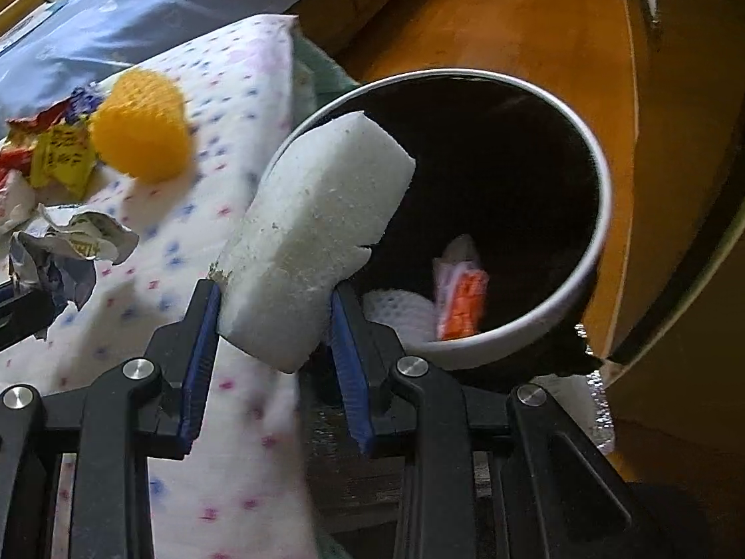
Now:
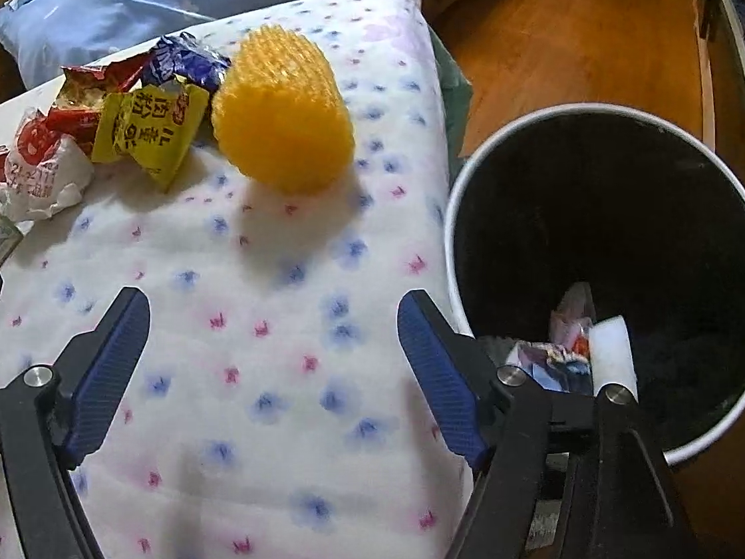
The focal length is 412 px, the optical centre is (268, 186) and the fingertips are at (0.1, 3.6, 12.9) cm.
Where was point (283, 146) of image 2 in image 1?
[135, 149]
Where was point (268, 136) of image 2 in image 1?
[125, 145]
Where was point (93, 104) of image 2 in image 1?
[30, 144]
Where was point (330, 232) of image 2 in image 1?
[175, 202]
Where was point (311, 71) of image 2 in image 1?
[152, 95]
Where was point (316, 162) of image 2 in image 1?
[162, 157]
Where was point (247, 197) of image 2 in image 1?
[130, 191]
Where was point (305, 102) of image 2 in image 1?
[143, 117]
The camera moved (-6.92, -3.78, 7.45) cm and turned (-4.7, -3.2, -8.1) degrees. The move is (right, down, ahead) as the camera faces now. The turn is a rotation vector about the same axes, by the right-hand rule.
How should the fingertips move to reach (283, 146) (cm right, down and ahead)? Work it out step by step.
Match in image 1: (135, 149)
Lens distortion: small
Without the rotation = (135, 149) rotated by (4.7, 3.2, 8.1) degrees = (167, 99)
Disparity in x = 167 - 283 = -116 px
Pixels from centre = 167 - 268 = -101 px
Depth = (focal length * move right - pixels from centre * move ahead) / disparity = (412 * (-6.92) - (-101) * 7.45) / (-116) = (-2851.04 - (-752.45)) / (-116) = -2098.59 / (-116) = 18.1 cm
Right of the camera = (x - centre x) * depth / focal length = (283 - 268) * 18.1 / 412 = 0.7 cm
Down from the camera = (y - centre y) * depth / focal length = (146 - 186) * 18.1 / 412 = -1.8 cm
Offset = (right, down, depth) - fingertips = (0.7, -1.8, 18.1) - (0.1, 3.6, 12.9) = (0.6, -5.4, 5.2) cm
Between the fingers? no
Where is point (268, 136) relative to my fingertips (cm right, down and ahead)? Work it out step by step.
Match in image 1: (125, 145)
Lens distortion: too large to triangulate
Depth: about 16.8 cm
Right of the camera = (x - centre x) * depth / focal length = (268 - 268) * 16.8 / 412 = 0.0 cm
Down from the camera = (y - centre y) * depth / focal length = (136 - 186) * 16.8 / 412 = -2.0 cm
Offset = (right, down, depth) - fingertips = (0.0, -2.0, 16.8) - (0.1, 3.6, 12.9) = (-0.1, -5.6, 3.9) cm
Between the fingers? no
